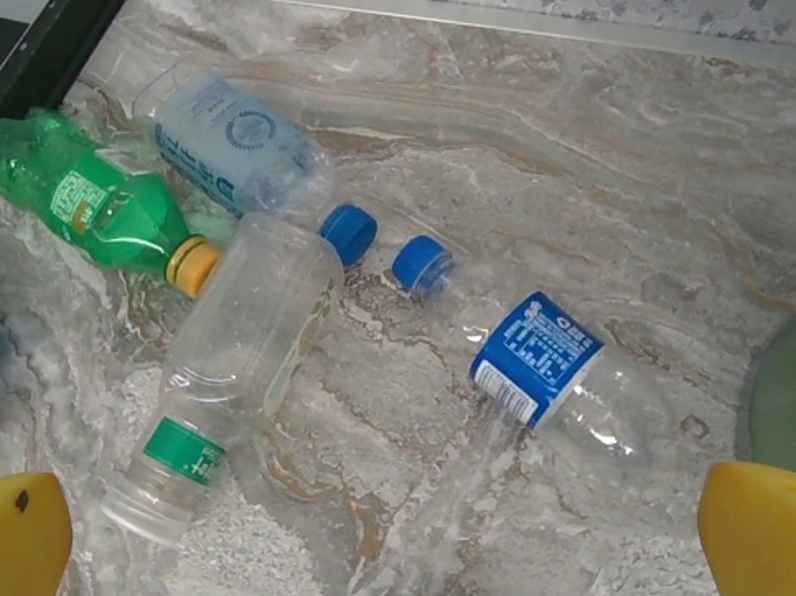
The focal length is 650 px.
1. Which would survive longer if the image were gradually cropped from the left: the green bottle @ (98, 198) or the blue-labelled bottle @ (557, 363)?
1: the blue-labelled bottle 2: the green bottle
1
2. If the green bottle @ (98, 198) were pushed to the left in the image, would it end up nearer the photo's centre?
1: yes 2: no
2
